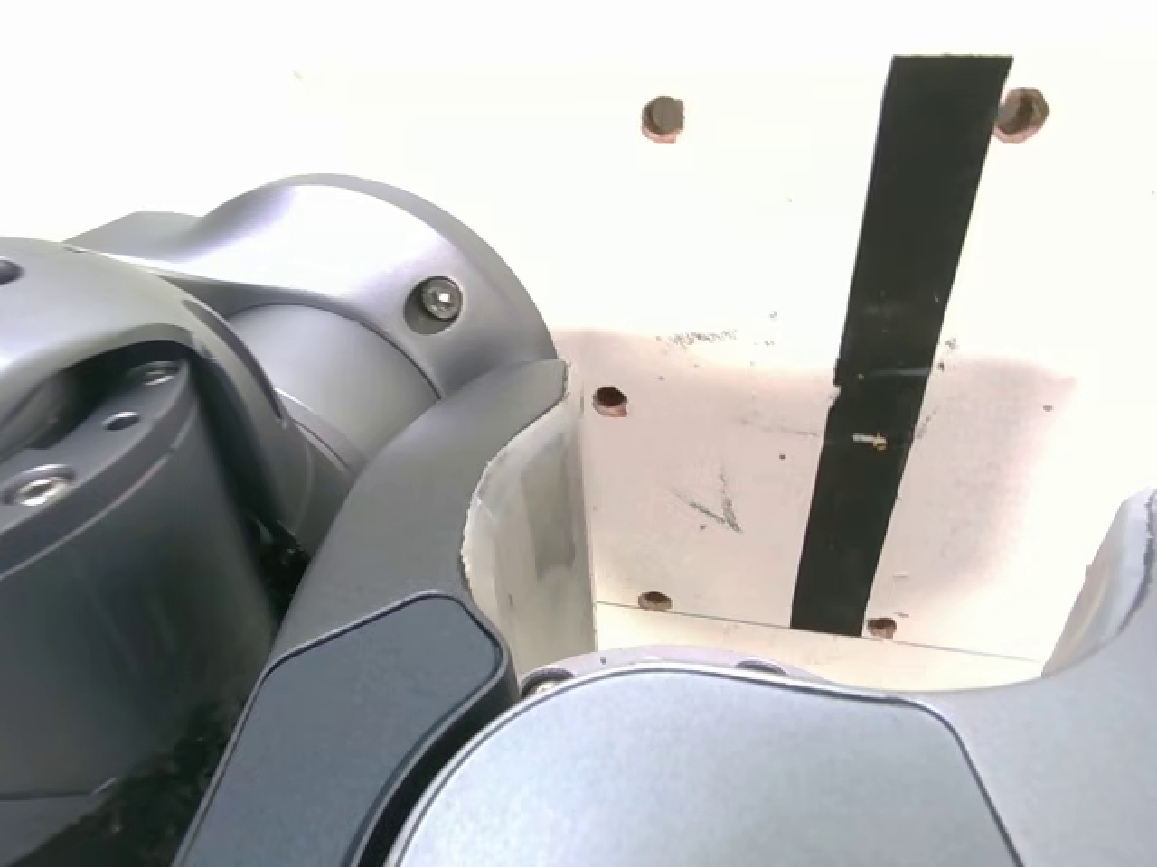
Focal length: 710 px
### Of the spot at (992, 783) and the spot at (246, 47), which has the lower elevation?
the spot at (246, 47)

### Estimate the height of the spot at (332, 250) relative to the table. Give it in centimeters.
1.7 centimeters

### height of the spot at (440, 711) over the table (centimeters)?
11.5 centimeters

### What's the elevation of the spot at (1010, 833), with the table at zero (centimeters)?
12.0 centimeters

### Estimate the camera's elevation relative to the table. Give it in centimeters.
15.0 centimeters

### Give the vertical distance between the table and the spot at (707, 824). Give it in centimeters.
12.3 centimeters

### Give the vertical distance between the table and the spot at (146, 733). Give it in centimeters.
11.2 centimeters

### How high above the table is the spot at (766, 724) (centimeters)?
11.5 centimeters

